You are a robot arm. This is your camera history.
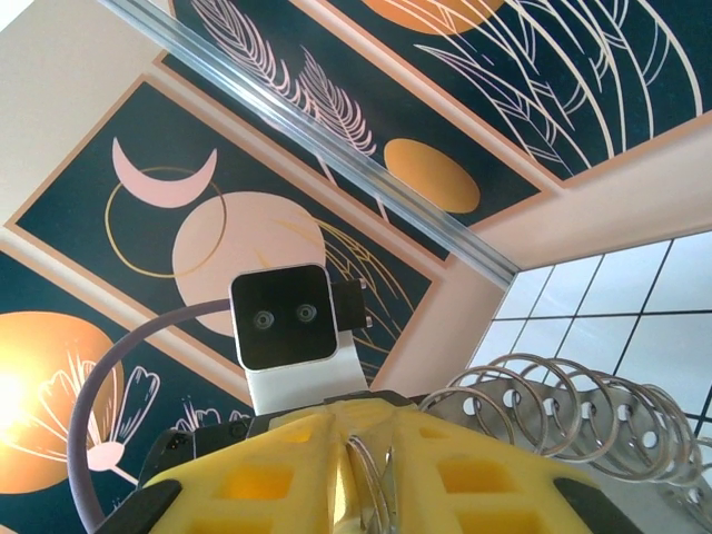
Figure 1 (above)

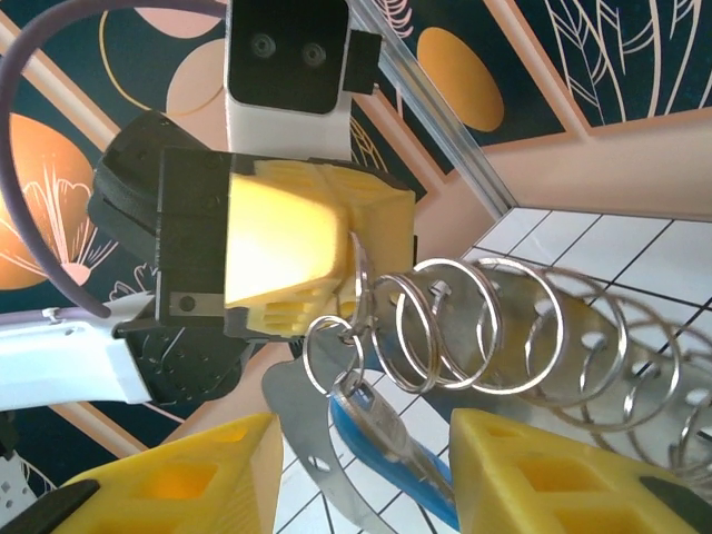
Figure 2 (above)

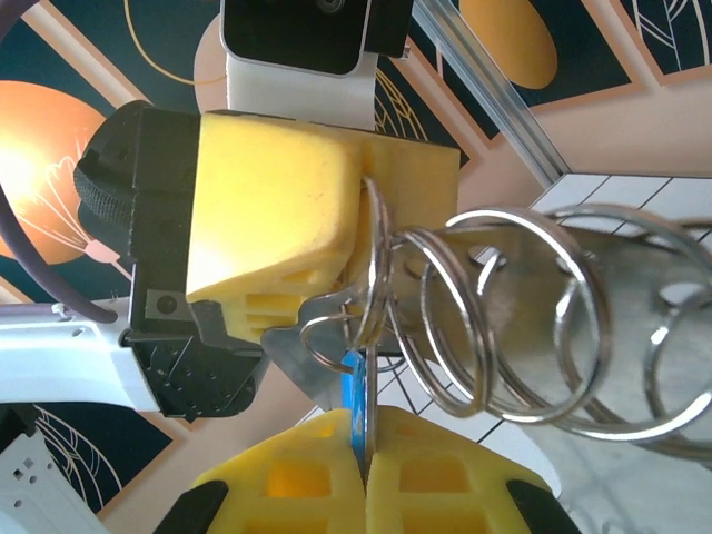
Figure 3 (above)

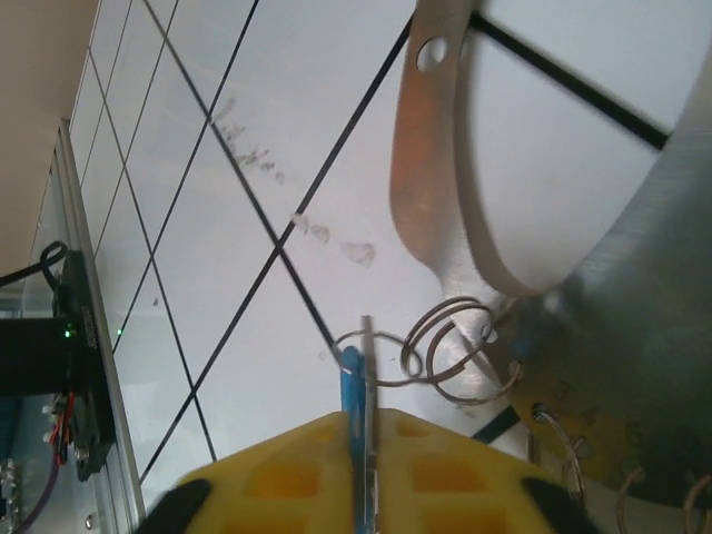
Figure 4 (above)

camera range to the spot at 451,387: 11 centimeters
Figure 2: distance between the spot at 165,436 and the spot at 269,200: 77 centimeters
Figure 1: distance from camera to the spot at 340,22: 52 centimeters
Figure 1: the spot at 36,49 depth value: 70 centimeters
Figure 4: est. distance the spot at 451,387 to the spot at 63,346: 35 centimeters
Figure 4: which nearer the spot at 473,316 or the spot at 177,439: The spot at 473,316
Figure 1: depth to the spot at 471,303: 82 centimeters
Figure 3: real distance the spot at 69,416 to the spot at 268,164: 84 centimeters
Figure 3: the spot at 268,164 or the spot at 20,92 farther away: The spot at 20,92
